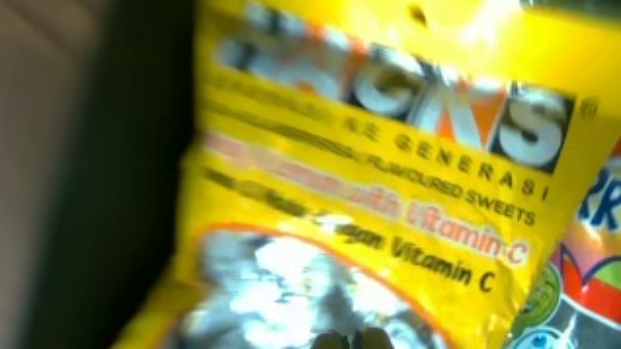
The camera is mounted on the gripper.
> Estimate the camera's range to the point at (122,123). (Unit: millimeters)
155
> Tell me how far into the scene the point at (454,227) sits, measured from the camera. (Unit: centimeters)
14.6
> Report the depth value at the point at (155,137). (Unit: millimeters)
167
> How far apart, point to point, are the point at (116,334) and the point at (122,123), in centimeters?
6.2
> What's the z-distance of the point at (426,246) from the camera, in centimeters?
14.7
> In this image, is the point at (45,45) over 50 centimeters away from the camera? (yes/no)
No.
